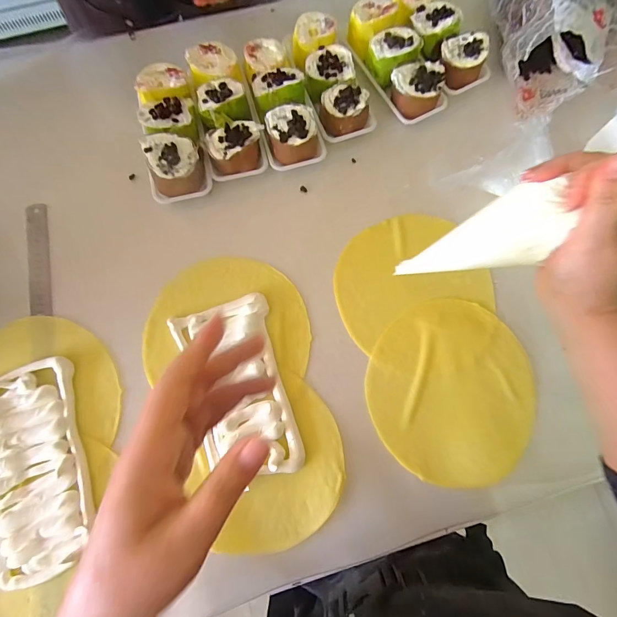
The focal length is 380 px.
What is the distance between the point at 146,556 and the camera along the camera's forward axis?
0.167m

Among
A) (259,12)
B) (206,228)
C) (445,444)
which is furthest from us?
(259,12)

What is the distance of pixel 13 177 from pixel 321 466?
586mm

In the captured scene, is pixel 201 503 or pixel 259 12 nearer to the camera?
pixel 201 503

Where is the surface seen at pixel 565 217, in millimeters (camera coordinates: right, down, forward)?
(184, -65, 271)

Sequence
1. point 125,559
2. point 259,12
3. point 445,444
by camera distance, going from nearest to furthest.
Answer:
point 125,559 → point 445,444 → point 259,12

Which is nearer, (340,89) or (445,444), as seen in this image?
(445,444)

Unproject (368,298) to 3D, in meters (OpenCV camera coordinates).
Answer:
(0.079, -0.013, 0.494)

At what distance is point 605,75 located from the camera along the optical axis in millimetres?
482

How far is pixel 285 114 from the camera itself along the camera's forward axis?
488 millimetres

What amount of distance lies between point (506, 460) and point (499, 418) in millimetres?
47

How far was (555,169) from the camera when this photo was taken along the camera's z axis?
0.277 meters

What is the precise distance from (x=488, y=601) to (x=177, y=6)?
2.723ft

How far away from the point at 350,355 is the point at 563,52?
483mm

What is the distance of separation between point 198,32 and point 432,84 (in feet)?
1.227

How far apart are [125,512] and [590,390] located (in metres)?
0.333

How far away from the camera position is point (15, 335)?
481mm

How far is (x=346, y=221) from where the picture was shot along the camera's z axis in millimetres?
523

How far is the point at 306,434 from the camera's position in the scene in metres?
0.449

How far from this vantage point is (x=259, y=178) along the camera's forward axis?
528 millimetres

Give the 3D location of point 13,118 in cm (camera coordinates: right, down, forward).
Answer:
(-44.0, -28.4, 56.3)

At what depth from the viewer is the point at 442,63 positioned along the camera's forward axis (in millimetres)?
523

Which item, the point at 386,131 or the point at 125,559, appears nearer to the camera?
the point at 125,559
